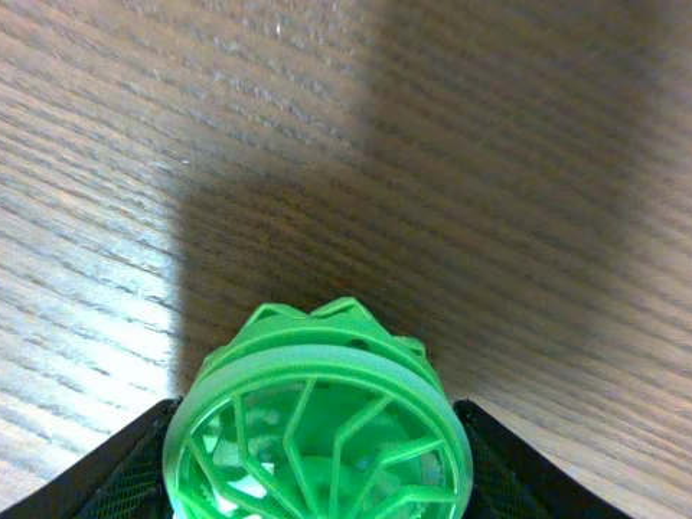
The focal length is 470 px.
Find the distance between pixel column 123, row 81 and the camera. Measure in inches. That's 4 in.
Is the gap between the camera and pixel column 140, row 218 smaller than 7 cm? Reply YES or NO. NO.
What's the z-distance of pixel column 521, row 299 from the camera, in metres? Maybe 0.10 m.
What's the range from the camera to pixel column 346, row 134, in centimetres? About 9 cm.
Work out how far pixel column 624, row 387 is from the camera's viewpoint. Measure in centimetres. Maybe 11 cm.
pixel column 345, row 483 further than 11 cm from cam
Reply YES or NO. NO.
